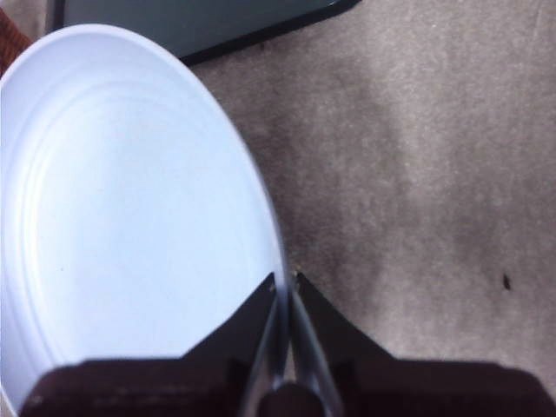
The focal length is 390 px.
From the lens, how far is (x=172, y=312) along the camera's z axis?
174 mm

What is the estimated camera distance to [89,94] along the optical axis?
6.86 inches

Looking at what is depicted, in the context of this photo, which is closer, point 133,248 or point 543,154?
point 543,154

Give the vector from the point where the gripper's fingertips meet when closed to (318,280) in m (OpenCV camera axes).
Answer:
(0.015, 0.005, 0.063)

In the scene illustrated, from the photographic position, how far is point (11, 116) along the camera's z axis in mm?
186

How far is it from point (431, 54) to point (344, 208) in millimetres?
77

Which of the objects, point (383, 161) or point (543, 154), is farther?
point (383, 161)

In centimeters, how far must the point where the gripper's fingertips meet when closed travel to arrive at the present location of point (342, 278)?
6.3

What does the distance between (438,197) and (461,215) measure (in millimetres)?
11

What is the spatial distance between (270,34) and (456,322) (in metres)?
0.169

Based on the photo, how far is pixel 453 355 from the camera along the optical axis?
0.155 m

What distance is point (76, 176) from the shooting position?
0.193m

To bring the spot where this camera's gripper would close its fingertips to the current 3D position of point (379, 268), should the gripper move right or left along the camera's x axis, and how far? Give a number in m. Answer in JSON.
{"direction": "right", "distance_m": 0.041}

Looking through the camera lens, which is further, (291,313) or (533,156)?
(533,156)

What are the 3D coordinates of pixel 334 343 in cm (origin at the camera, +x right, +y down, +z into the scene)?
(1.1, 3.0, 8.5)

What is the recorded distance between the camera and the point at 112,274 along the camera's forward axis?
0.625 feet

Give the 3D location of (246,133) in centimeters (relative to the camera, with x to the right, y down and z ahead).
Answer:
(-2.2, -4.1, 21.8)

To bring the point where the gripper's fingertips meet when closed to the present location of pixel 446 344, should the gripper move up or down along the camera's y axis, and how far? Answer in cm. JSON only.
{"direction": "down", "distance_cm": 2.5}

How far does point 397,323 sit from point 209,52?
18.1cm

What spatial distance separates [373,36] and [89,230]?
0.548ft

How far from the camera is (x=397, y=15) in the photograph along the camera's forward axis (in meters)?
0.181

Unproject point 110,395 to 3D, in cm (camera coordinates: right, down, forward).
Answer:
(-2.3, 2.5, 5.3)

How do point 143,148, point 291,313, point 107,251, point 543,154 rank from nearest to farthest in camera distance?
point 291,313 < point 543,154 < point 143,148 < point 107,251

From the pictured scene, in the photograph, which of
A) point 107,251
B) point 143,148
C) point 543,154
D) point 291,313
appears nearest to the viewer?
point 291,313

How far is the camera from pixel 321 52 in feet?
0.655

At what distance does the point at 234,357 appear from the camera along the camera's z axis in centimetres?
7.9

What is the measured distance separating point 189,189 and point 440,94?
11.4 centimetres
